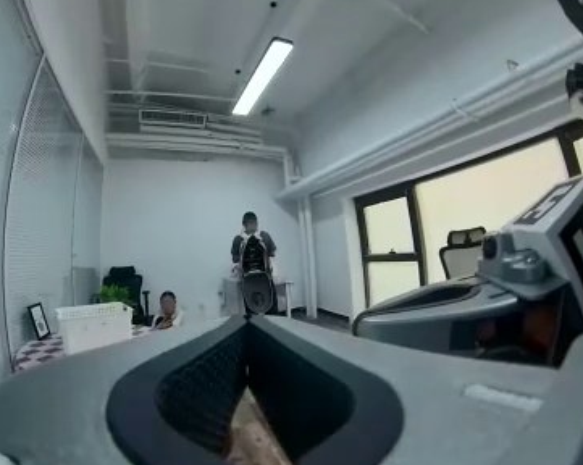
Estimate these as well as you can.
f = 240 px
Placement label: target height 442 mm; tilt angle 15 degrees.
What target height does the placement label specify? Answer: The placement label specifies a target height of 442 mm.
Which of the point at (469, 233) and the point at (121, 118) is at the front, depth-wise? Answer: point at (469, 233)
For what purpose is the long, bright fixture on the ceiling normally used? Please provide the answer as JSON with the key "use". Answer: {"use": "lighting the room"}
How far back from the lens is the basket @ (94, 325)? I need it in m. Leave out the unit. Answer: 0.84
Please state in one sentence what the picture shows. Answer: The picture shows a wide-angle view of a white-walled office room with two people in the background, office chairs, a table holding a white basket, and grey gripper equipment in the foreground.
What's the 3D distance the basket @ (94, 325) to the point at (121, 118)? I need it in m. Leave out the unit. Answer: 3.07
